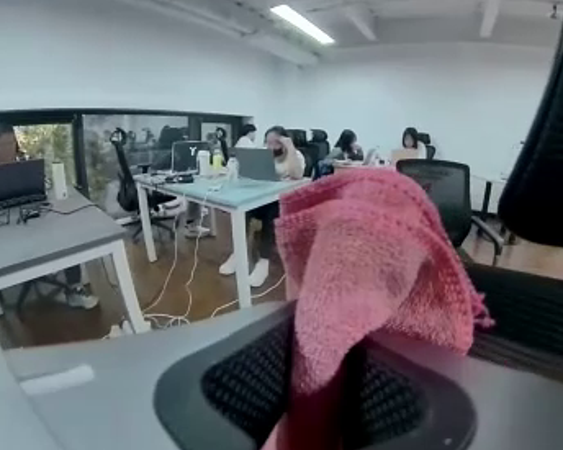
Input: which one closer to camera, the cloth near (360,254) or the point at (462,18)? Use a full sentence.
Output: Checking the cloth near (360,254) against the point at (462,18), the one with less depth is the cloth near (360,254).
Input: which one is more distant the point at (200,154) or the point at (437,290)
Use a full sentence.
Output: Ranking the point at (200,154) and the point at (437,290) by depth, the farther comes out as the point at (200,154).
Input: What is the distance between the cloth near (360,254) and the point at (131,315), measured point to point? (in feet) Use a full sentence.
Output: The Euclidean distance from the cloth near (360,254) to the point at (131,315) measures 3.8 feet.
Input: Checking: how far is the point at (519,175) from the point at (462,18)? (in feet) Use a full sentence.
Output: The straight-line distance between the point at (519,175) and the point at (462,18) is 13.3 feet.
